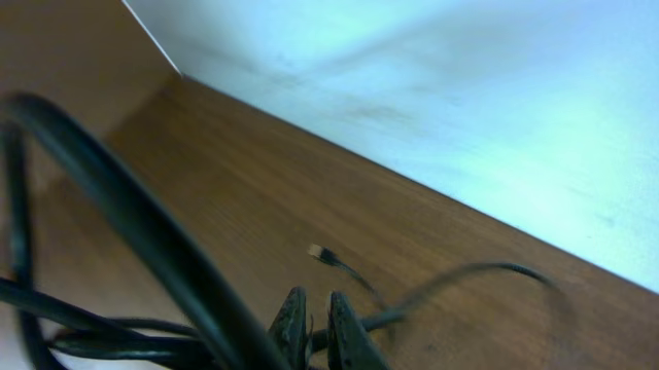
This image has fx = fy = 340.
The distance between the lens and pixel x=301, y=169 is 0.617 m.
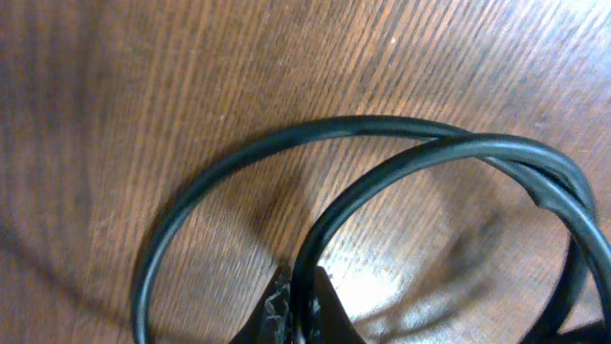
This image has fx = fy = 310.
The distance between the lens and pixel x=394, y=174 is 0.083 m.
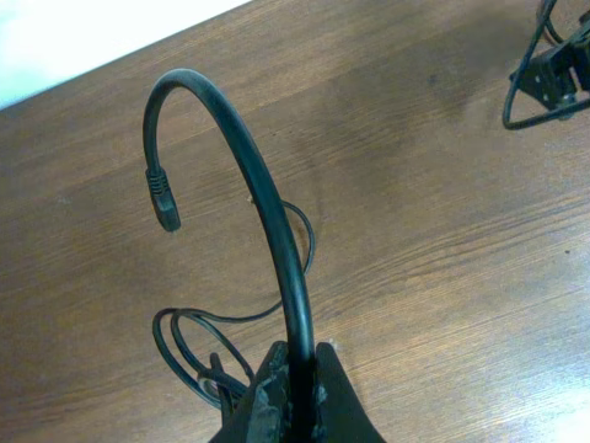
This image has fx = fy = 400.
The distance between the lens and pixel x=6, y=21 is 0.450 m.
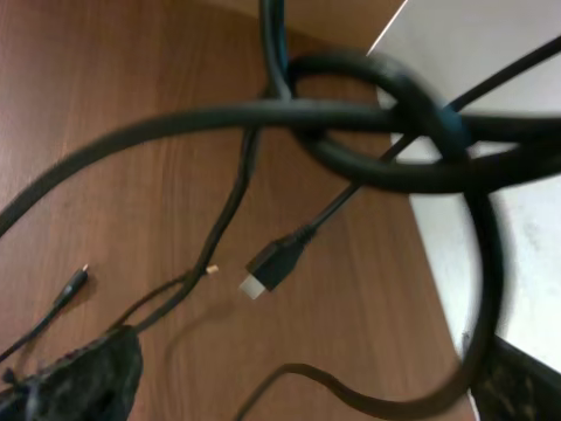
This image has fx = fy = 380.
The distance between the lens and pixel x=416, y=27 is 0.700 m.
